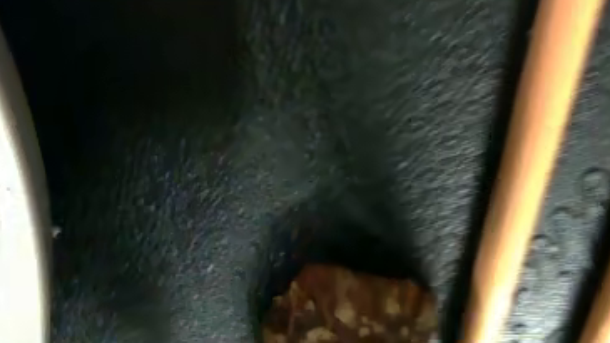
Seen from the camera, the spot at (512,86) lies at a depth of 8.7cm.
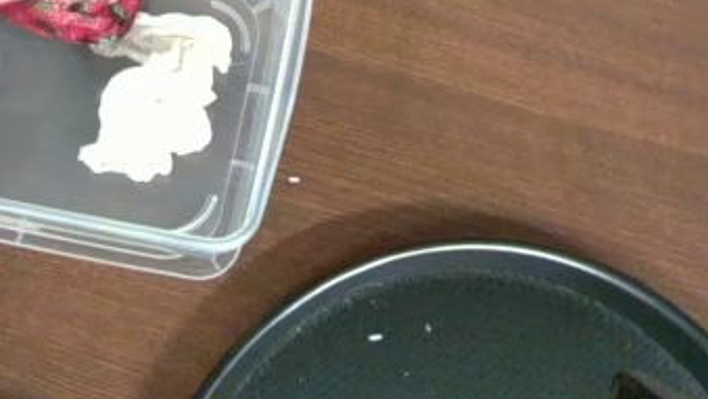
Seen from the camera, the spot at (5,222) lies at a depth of 34.7cm.
